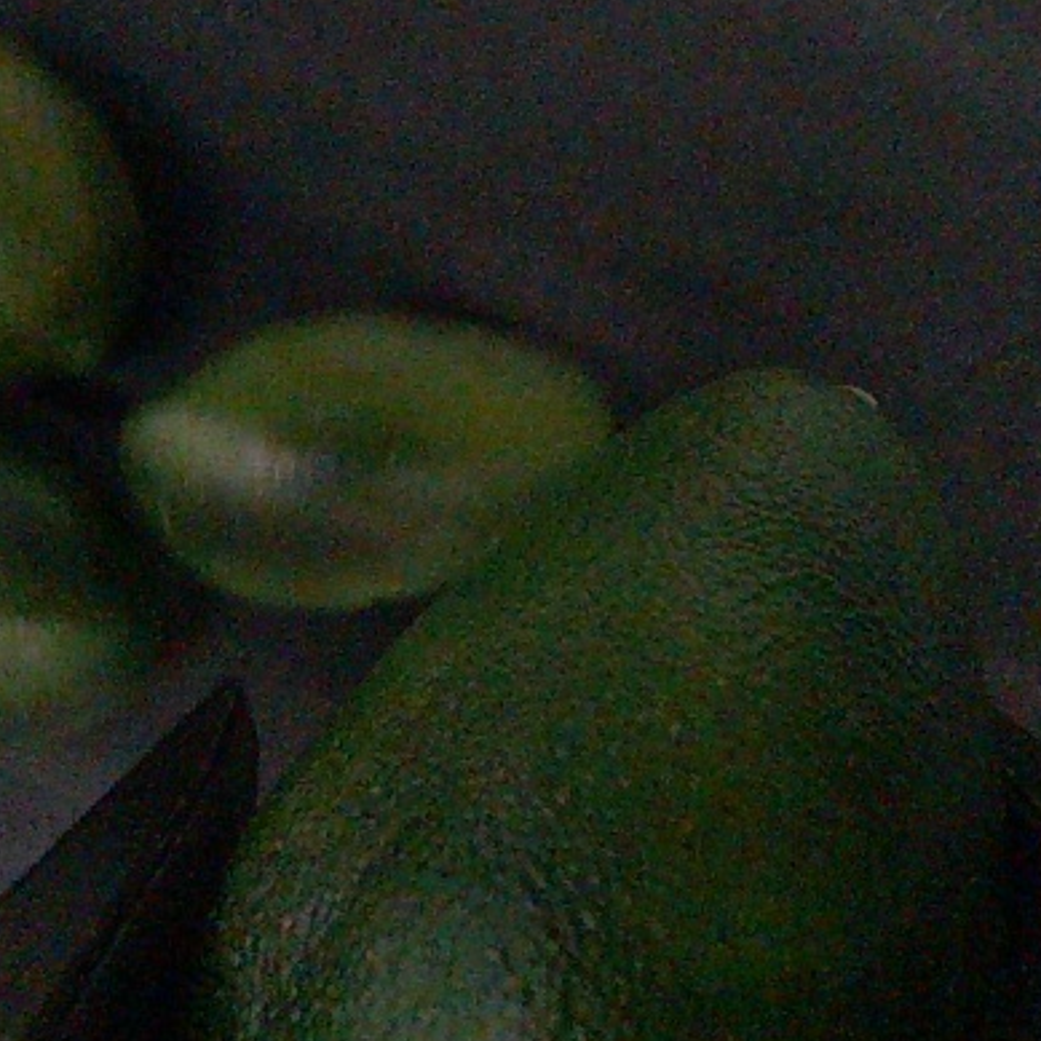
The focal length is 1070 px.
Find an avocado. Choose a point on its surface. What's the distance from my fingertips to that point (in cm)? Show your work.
Where the fingertips would meet: pixel (544, 704), depth ≈ 10.0 cm
Avocado: pixel (648, 825), depth ≈ 6.3 cm
Forward = object depth − fingertip depth = 6.3 − 10.0 = -3.7 cm
Right of the fingertips ≈ 0.3 cm
Down from the fingertips ≈ -0.1 cm
Total distance = √(forward² + right² + down²) = √((-3.7)² + 0.3² + (-0.1)²) = 3.7 cm
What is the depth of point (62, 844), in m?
0.07
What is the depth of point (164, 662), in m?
0.21
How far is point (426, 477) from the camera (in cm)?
18.7
